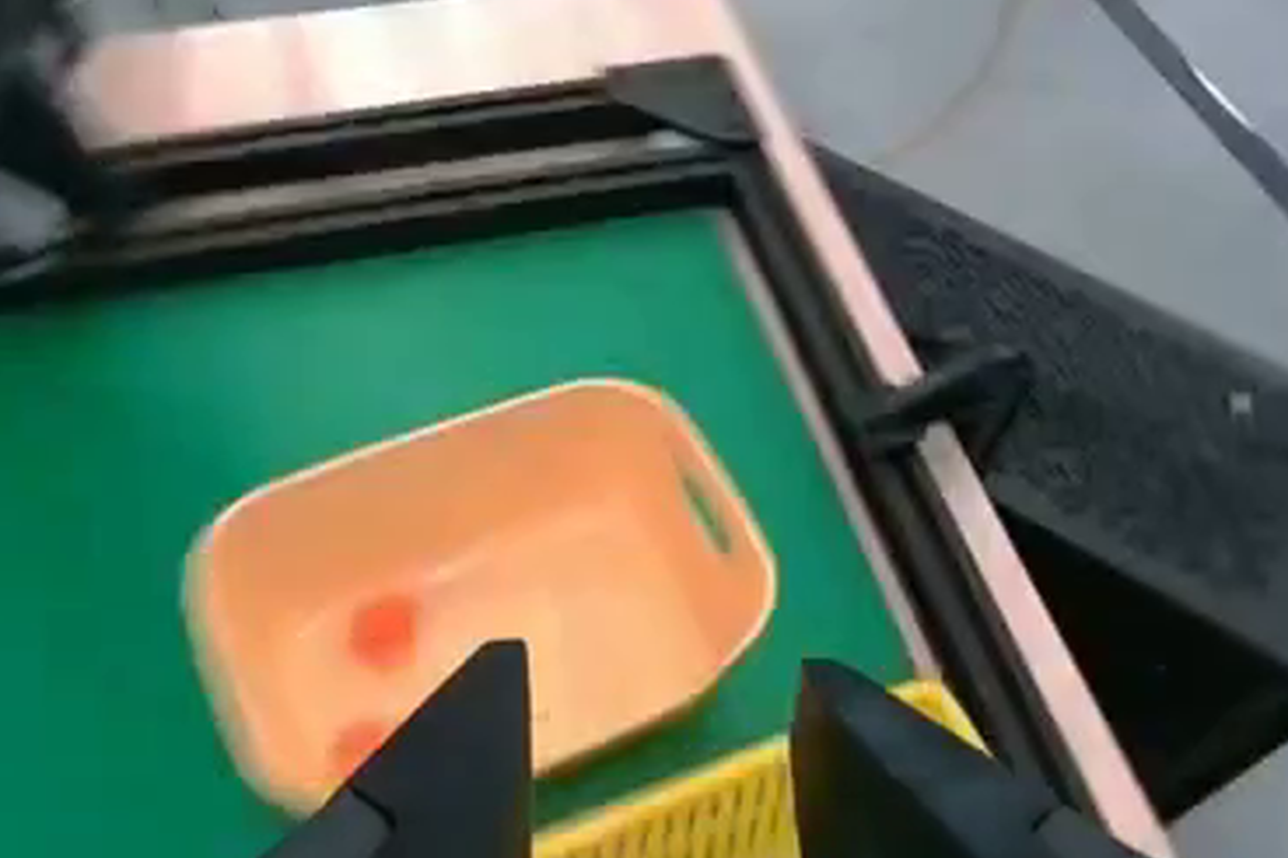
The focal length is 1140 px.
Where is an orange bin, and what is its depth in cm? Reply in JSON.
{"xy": [544, 527], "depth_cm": 39.0}
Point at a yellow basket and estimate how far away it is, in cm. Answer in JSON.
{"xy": [694, 845], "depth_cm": 31.9}
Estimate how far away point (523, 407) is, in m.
0.35
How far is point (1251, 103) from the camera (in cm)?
181.9
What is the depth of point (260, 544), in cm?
33.5
